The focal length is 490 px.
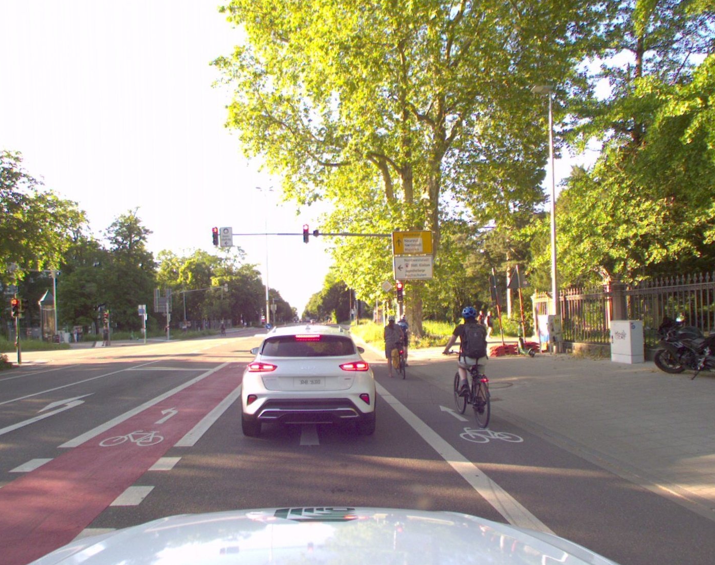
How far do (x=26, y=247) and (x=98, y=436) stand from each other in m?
17.8

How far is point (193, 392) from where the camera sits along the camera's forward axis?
34.5ft

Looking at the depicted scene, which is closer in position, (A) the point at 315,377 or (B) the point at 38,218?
(A) the point at 315,377

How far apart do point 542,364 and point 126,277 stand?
6145cm

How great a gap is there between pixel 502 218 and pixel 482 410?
22.9 meters

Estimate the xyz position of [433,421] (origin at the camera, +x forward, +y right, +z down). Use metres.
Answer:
(7.51, 1.10, 2.10)

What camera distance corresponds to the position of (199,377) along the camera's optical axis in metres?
13.6

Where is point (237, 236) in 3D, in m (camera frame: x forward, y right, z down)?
(22.78, -5.70, -2.10)

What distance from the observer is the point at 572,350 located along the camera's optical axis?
1639 centimetres

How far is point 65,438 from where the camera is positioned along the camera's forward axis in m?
6.20

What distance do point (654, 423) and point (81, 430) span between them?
26.1ft

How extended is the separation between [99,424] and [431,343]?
19.4m

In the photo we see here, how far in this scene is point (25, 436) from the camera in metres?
6.27

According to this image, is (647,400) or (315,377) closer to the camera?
(315,377)

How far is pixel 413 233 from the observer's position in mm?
22923

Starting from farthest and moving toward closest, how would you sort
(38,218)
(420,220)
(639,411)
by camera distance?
1. (420,220)
2. (38,218)
3. (639,411)

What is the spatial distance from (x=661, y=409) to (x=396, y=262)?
50.6 feet

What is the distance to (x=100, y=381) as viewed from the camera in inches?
491

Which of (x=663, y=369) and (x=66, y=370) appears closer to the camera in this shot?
(x=663, y=369)

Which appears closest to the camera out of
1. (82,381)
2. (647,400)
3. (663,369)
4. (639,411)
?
(639,411)

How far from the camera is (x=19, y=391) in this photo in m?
11.0

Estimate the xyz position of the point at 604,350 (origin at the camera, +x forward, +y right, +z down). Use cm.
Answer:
(1469, 685, 193)

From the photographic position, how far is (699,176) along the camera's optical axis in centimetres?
1094
